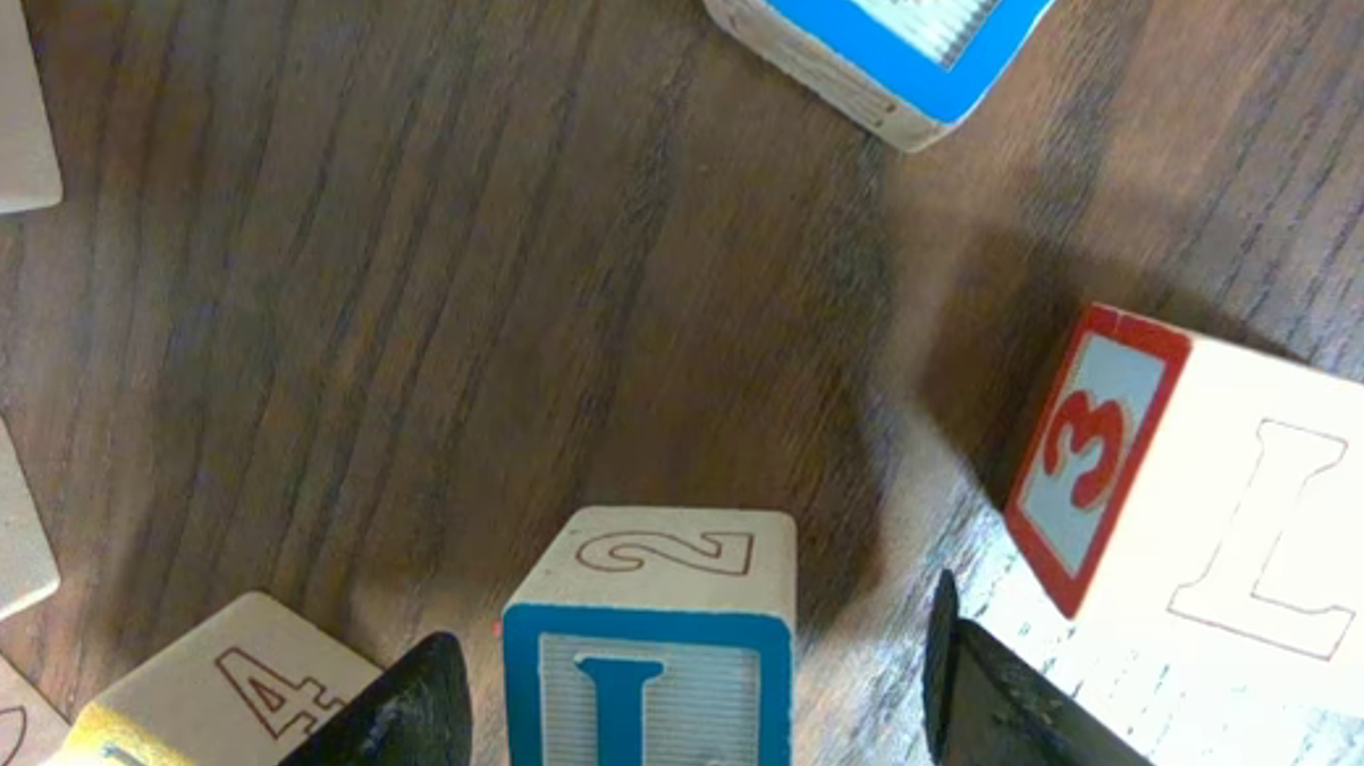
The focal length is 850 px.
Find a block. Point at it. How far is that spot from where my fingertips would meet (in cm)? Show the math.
Where the fingertips would meet: pixel (687, 707), depth: about 9.5 cm
Block: pixel (1260, 507), depth: about 7.5 cm
Ahead = object depth - fingertip depth = 7.5 - 9.5 = -2.0 cm
Right of the fingertips: about 5.1 cm
Down from the fingertips: about -2.5 cm
Distance = sqrt(ahead^2 + right^2 + down^2) = sqrt((-2.0)^2 + 5.1^2 + (-2.5)^2) = 6.0 cm
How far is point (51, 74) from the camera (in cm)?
11.6
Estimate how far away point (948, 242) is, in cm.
10.4
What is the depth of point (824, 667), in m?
0.117
